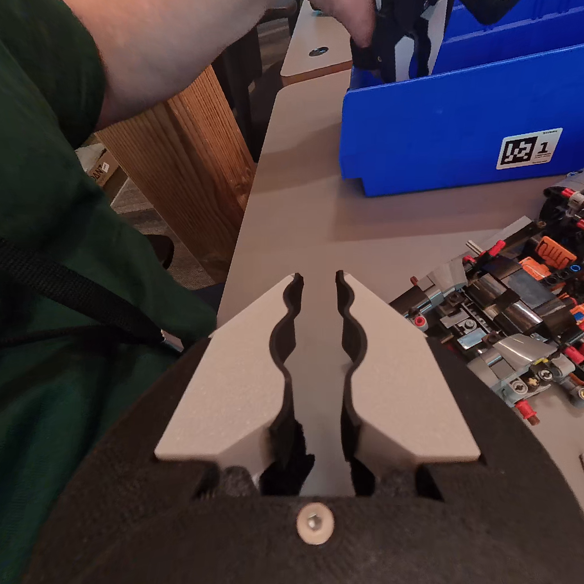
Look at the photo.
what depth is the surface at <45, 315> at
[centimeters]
20.1
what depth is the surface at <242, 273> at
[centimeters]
30.7
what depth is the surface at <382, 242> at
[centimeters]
27.7
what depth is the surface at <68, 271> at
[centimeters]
20.1
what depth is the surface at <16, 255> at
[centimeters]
18.1
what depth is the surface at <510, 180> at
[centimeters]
27.2
